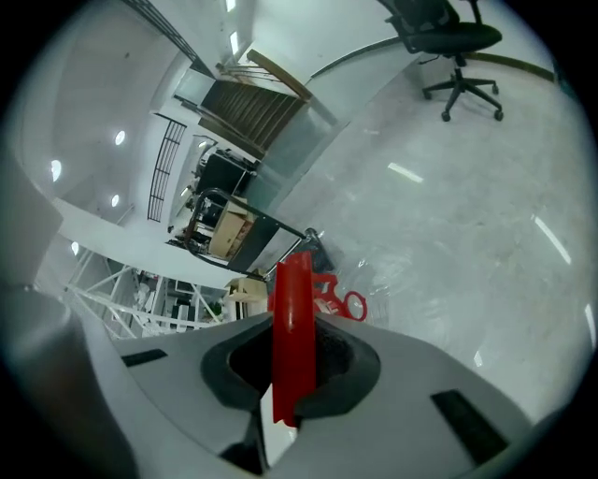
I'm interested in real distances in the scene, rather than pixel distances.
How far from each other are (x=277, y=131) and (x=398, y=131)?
2102 millimetres

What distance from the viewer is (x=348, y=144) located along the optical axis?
86.6cm

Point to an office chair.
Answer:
(452, 42)

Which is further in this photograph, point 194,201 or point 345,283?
point 194,201

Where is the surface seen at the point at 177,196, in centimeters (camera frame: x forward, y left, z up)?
(597.0, 614.7, 238.1)

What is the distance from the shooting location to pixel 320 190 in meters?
1.084

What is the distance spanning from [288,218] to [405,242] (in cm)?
88.6

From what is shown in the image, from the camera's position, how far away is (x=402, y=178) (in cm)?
66.8

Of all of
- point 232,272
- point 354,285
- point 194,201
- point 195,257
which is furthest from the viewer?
point 194,201

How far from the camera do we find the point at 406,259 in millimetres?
565

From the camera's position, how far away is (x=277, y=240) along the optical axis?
147.1 centimetres

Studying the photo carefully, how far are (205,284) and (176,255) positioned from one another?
0.424 meters

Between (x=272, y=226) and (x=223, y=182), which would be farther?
(x=223, y=182)

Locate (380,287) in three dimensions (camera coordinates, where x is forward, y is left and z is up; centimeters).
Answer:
(62.2, -42.2, -22.4)

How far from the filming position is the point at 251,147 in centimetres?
217.8

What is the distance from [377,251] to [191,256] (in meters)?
1.633

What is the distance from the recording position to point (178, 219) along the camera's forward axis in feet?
22.777

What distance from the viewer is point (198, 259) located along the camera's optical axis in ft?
4.308
